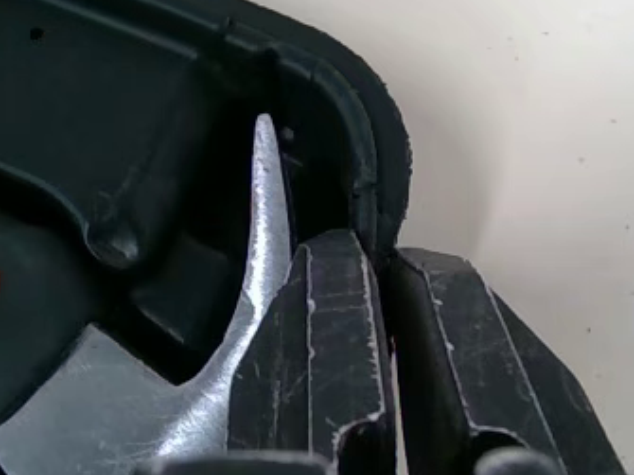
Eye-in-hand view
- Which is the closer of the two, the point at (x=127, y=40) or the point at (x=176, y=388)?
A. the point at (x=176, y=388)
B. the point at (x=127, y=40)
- A
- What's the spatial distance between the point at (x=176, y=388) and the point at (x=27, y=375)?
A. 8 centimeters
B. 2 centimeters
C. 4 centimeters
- B
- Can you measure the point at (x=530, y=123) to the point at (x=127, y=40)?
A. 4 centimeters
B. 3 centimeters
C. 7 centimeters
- C
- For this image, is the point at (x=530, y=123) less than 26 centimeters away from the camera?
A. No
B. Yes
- B
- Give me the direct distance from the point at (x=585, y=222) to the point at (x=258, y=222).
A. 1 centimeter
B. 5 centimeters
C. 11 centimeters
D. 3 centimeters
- B
